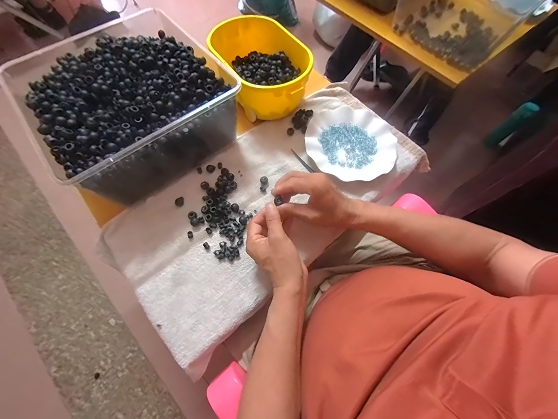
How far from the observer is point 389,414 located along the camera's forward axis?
0.21 metres

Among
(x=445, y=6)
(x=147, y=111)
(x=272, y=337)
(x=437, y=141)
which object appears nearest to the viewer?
(x=272, y=337)

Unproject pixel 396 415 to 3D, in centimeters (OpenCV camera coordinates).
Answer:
(10.4, 18.3, 21.2)

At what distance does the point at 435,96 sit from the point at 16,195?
1929 millimetres

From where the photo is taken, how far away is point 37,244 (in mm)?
932

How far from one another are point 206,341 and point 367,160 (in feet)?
1.44

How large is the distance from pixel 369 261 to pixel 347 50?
112.9 centimetres

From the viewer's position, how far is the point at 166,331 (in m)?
0.36

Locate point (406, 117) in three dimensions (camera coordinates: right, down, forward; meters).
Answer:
(0.660, -0.475, 1.239)

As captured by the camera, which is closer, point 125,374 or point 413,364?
point 413,364

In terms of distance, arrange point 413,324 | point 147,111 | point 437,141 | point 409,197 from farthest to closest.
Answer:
point 437,141
point 409,197
point 147,111
point 413,324

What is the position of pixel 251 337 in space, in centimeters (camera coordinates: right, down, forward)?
(-4.8, 22.0, 41.4)

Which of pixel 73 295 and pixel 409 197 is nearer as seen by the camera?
pixel 409 197

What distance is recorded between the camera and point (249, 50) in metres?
0.58

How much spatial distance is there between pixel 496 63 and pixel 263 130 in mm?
1628

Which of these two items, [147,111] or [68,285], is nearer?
[147,111]

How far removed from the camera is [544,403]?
0.17 m

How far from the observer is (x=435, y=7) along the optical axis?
770 mm

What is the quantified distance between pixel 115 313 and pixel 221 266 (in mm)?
684

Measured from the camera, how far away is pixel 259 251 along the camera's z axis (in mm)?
349

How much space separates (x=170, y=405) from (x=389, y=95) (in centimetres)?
154.2

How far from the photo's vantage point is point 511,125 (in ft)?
3.51

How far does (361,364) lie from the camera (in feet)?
0.86
